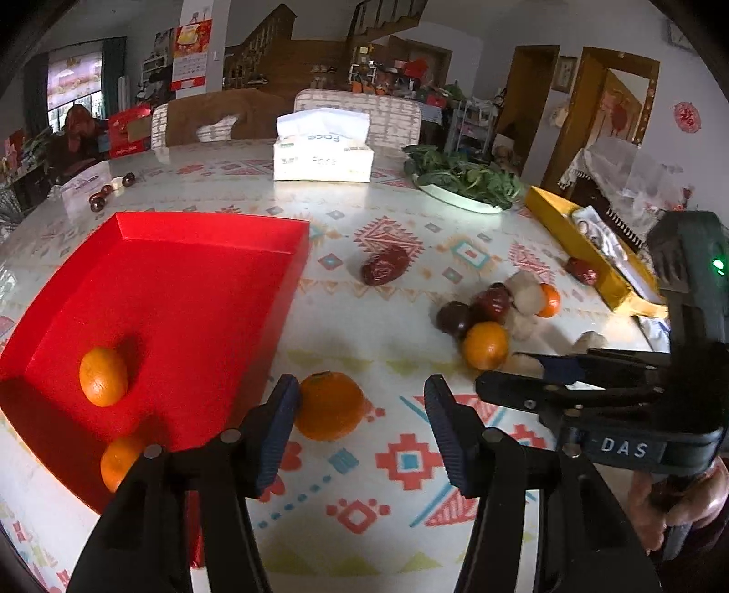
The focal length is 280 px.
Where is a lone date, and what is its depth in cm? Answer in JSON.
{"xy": [385, 266], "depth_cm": 21.1}
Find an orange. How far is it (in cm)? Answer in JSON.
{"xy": [329, 405], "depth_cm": 10.8}
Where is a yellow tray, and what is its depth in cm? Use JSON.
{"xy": [588, 246], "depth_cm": 30.5}
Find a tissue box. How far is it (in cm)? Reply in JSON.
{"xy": [322, 150], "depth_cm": 32.8}
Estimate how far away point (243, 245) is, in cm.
22.7
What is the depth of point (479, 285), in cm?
24.8
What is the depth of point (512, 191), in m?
0.383
